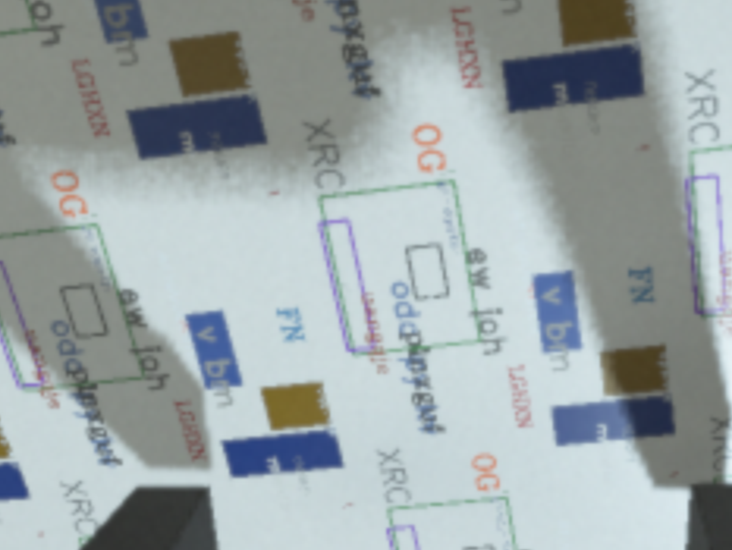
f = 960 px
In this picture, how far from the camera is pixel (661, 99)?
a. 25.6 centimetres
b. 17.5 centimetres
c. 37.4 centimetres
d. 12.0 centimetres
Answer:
d
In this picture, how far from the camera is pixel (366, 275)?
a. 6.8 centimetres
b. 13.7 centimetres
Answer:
b
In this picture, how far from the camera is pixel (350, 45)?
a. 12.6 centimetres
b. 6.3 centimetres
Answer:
a
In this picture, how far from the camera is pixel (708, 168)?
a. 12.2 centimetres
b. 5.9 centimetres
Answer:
a
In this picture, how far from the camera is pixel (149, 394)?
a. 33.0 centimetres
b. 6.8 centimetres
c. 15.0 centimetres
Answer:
c
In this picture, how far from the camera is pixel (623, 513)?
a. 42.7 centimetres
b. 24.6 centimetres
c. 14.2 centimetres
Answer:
c
